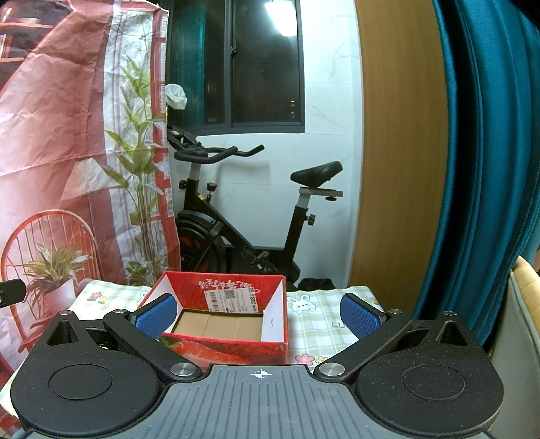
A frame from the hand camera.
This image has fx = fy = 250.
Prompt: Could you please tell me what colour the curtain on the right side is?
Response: The curtain on the right side is teal blue.

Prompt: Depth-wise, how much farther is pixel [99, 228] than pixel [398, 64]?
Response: ~23.9 cm

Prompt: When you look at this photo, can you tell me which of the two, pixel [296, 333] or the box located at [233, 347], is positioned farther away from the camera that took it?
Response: pixel [296, 333]

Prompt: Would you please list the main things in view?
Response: In view are an exercise bike, an open box, a checked cloth with flowers, a window, curtains, a wooden panel and a black and grey gripper.

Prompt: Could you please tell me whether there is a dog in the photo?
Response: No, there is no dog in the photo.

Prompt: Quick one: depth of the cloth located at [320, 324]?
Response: ~61.8 cm

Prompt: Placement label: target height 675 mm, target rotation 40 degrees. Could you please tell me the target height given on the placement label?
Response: The target height on the label is 675 mm.

